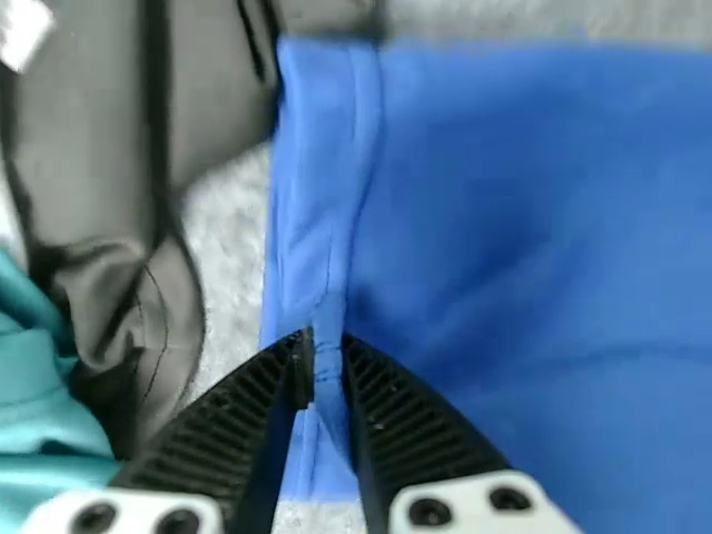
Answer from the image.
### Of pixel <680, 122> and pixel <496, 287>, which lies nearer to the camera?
Pixel <680, 122> is closer to the camera.

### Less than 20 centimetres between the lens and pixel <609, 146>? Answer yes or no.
yes

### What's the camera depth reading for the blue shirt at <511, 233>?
The blue shirt at <511, 233> sits about 13.6 centimetres away.

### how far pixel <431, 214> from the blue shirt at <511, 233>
I'd say 2.3 centimetres.

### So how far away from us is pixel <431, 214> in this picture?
Approximately 13.2 centimetres.

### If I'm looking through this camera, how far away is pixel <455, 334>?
Around 14.9 centimetres.

